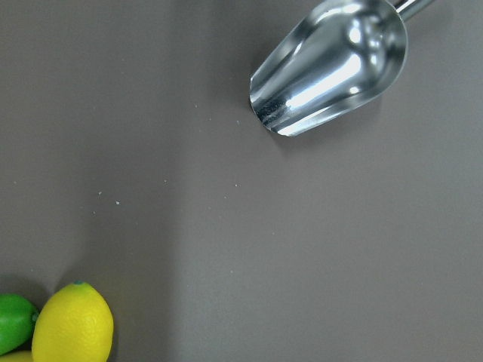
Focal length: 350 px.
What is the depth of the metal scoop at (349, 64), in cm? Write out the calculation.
Physical size ≈ 9.7 cm
Edges: (304, 19), (379, 94)
Size in the image = √((379 − 304)² + (94 − 19)²) = 106 px
Depth = focal length × physical size / size in the image = 350 × 9.7 / 106 = 32.0 cm
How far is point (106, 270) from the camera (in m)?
0.345
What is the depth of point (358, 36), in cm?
31.8
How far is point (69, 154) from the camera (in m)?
0.339
